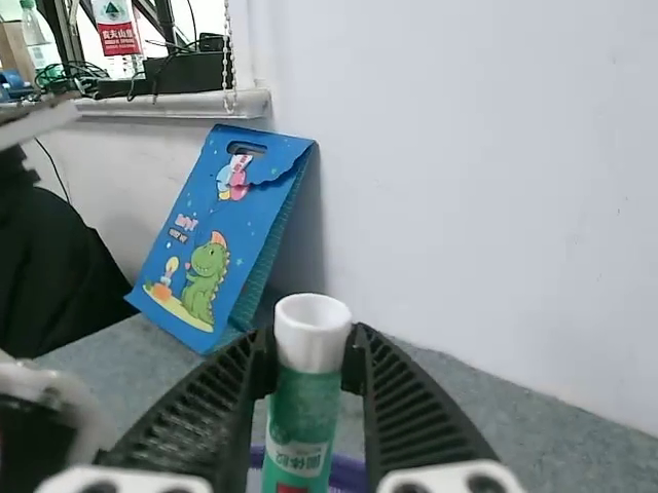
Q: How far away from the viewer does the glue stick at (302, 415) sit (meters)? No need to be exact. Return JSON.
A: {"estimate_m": 0.12}
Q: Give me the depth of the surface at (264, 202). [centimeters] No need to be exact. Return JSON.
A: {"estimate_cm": 53}
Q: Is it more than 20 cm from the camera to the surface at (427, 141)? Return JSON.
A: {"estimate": true}
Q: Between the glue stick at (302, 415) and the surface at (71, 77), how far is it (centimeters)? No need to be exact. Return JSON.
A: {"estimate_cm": 117}
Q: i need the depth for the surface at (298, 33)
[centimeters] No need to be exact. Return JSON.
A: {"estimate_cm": 51}
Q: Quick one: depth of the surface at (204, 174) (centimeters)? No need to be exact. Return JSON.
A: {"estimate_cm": 61}
